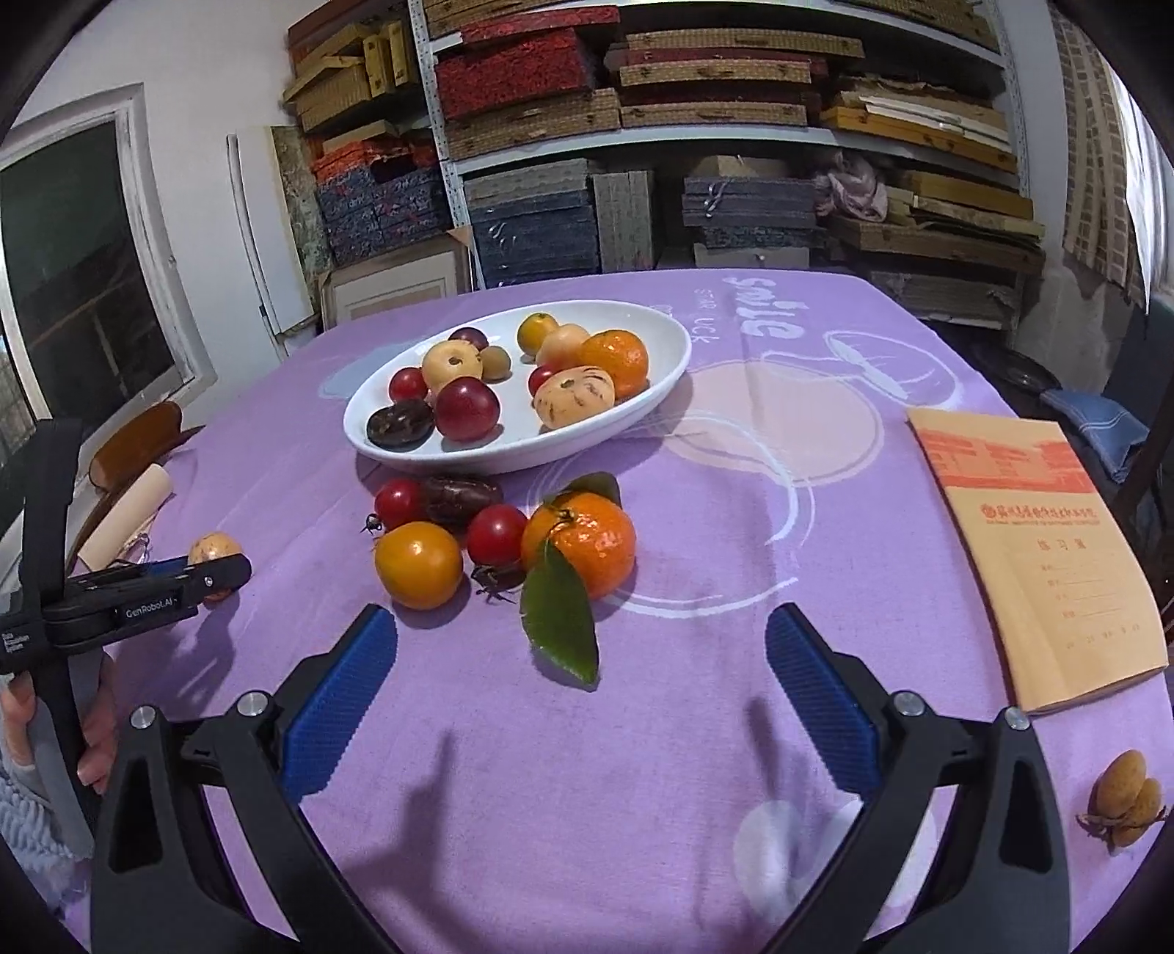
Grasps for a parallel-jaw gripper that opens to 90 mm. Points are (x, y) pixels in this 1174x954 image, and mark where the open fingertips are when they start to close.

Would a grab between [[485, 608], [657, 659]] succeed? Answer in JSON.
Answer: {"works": true}

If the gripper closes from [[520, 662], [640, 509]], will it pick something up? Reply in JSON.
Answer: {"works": true}

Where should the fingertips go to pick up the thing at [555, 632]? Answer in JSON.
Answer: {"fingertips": [[477, 616], [678, 536]]}

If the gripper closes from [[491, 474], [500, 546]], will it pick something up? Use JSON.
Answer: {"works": false, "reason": "misses"}

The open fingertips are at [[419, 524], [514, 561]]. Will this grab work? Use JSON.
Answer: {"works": false, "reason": "slips"}

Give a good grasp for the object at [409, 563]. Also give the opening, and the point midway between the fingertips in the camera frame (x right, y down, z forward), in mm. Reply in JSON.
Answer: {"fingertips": [[362, 591], [507, 572]], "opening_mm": 74, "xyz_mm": [-68, 45, 194]}

